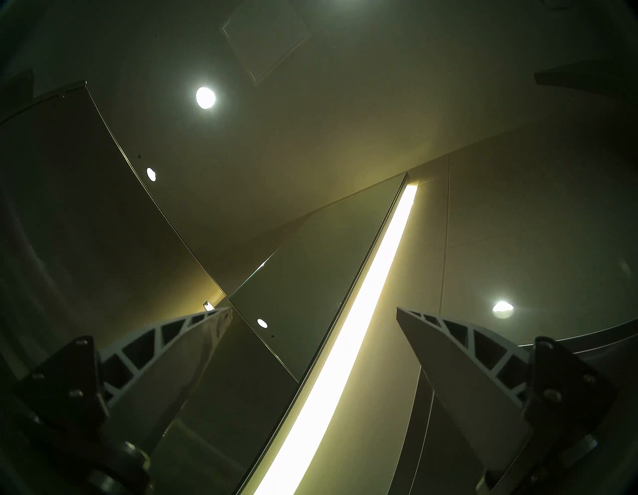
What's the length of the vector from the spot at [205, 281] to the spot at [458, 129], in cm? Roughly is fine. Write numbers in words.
One hundred forty-five centimetres
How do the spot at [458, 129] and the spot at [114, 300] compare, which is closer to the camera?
The spot at [114, 300]
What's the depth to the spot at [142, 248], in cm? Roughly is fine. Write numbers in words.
Ninety-one centimetres
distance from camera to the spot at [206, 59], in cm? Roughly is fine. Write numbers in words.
One hundred fifty-five centimetres
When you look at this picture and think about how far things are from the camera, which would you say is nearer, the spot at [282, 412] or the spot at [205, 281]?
The spot at [282, 412]
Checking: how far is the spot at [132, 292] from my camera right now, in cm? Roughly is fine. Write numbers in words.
Eighty-four centimetres
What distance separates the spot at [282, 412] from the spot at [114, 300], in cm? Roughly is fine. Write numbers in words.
Eighty-two centimetres
